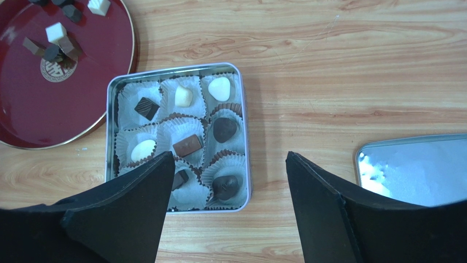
Which side edge, right or left, could the red plate at <52, 97> reach with the shorter sideways trip?
left
If you covered the half of the photo that doesn't show the red plate at <52, 97>, which half would stay visible, left or right?
left
